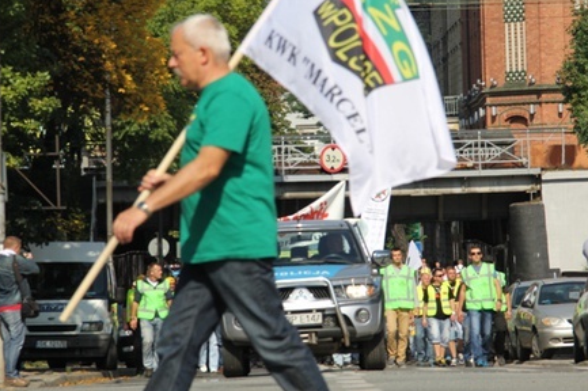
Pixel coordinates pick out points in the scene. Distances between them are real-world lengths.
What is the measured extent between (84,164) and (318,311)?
38.4 metres

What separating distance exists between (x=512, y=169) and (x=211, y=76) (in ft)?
196

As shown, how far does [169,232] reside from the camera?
6786 centimetres

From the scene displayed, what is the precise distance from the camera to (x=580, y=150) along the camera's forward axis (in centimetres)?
7930

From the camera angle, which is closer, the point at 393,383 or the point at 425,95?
the point at 425,95

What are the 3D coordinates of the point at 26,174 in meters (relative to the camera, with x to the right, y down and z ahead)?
(-5.73, -0.45, 41.03)

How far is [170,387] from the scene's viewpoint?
8.43 metres

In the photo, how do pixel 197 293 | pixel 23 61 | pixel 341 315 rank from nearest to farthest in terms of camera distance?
pixel 197 293 < pixel 341 315 < pixel 23 61

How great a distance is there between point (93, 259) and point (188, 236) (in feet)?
89.8

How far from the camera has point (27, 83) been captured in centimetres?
2929

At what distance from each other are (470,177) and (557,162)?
13.5 metres

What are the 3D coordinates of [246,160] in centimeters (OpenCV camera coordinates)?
(-21, -15, 845)

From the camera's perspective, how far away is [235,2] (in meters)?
53.2

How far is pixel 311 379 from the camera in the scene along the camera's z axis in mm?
8419

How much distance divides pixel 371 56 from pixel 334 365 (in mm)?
23231

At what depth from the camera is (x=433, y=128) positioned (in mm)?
9650

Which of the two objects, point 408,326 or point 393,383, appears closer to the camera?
point 393,383

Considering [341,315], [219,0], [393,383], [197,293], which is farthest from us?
[219,0]

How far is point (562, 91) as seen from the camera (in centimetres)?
7047

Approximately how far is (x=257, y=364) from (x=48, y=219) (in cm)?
773

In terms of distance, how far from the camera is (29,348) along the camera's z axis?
33711 mm

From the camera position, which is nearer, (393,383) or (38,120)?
(393,383)

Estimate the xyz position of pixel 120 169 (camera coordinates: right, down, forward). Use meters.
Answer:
(-4.64, -0.71, 51.23)
